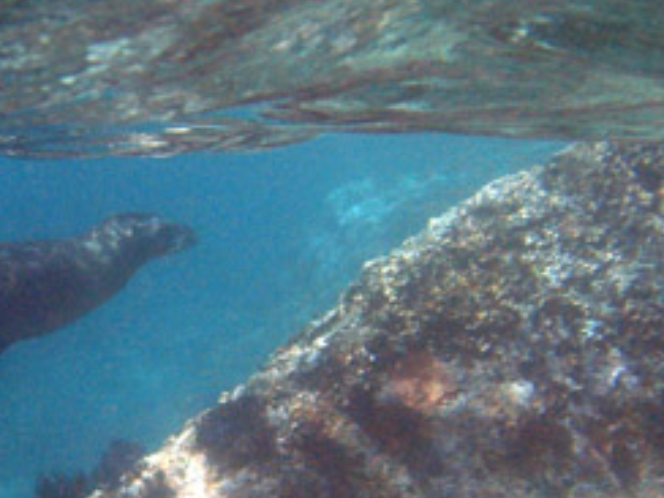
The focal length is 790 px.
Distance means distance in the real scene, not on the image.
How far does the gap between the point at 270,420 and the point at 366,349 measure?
3.87 feet

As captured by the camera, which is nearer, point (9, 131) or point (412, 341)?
point (412, 341)

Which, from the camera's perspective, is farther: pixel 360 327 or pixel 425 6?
pixel 360 327

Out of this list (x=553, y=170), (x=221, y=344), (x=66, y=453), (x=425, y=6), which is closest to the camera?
(x=425, y=6)

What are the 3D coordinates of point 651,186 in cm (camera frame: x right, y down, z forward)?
(340, -64, 995)

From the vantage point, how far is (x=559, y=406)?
819cm

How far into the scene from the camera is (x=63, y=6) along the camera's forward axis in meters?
5.92

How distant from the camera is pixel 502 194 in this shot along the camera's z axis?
386 inches

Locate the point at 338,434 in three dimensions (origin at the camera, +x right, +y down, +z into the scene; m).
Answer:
(0.03, 1.76, 7.58)

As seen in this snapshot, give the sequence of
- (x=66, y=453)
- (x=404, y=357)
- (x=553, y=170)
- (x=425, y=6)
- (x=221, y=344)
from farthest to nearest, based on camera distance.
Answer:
(x=221, y=344) → (x=66, y=453) → (x=553, y=170) → (x=404, y=357) → (x=425, y=6)

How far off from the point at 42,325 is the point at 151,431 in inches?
734

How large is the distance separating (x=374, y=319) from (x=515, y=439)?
1712mm

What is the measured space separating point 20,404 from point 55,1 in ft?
97.5

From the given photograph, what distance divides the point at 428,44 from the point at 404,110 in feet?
9.73

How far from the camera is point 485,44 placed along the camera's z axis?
808cm

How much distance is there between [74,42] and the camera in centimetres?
683

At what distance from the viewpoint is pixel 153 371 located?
35.1m

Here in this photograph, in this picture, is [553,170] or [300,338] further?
[553,170]

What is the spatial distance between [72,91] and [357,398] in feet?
14.8

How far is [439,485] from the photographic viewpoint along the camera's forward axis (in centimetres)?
751

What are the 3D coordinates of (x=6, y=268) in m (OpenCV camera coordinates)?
(-3.90, 0.22, 8.98)

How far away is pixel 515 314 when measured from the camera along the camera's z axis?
8546 mm

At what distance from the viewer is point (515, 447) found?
7.87 meters
